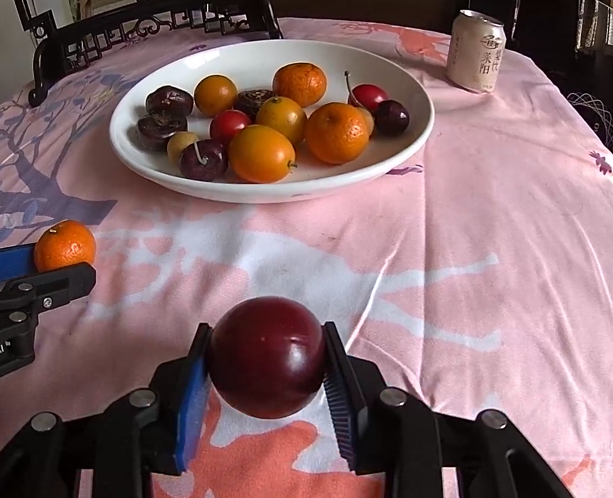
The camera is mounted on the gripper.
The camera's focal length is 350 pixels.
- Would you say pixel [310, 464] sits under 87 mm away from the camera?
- No
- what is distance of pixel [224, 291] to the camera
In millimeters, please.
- 173 mm
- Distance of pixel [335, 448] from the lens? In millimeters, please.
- 125 mm
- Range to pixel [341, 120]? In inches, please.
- 7.9 in
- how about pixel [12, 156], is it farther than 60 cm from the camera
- No
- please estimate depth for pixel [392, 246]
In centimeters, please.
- 19.2 cm
